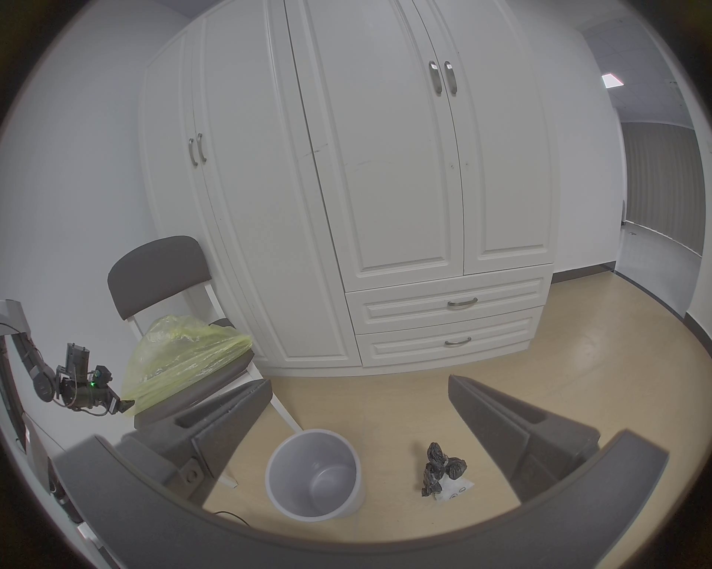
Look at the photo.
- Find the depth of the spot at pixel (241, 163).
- 47.9 cm.
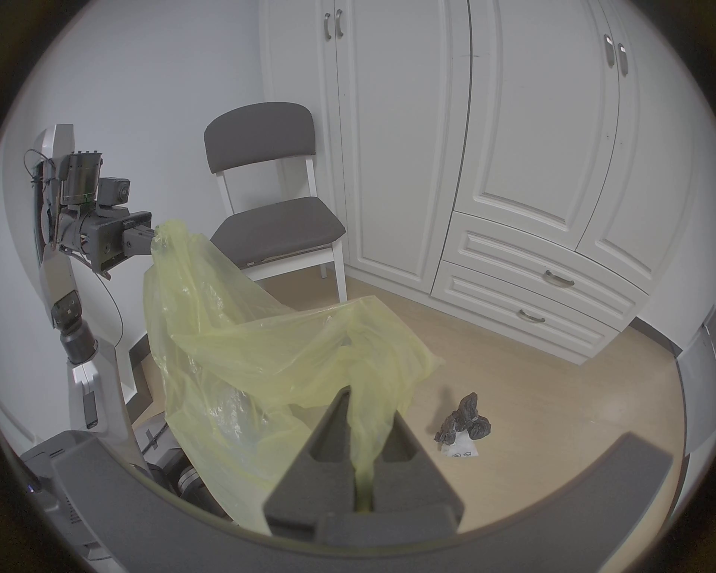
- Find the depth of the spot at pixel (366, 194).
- 65.8 cm.
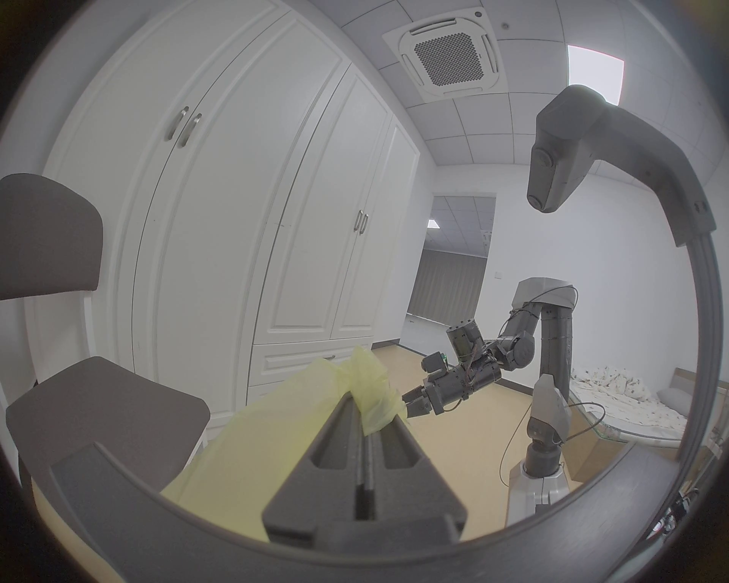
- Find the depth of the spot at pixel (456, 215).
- 426.2 cm.
